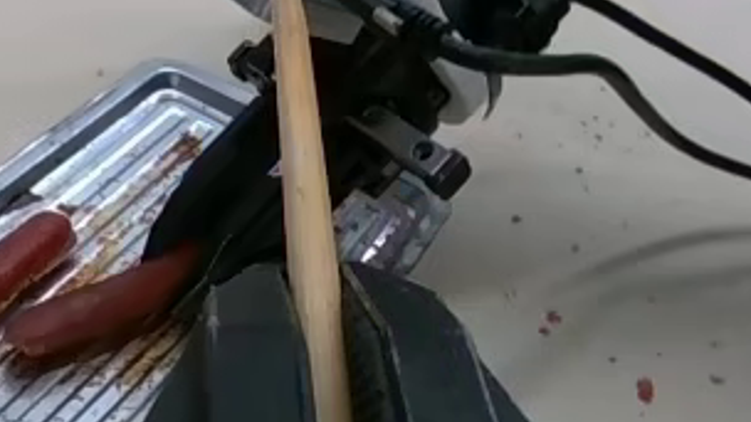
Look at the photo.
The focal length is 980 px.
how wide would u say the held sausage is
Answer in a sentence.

I'd estimate 0.8 in.

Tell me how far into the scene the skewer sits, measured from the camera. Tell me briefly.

Roughly 3.7 in.

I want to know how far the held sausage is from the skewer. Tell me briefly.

roughly 8.3 in

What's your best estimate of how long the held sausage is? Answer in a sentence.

I'd say 2.3 in.

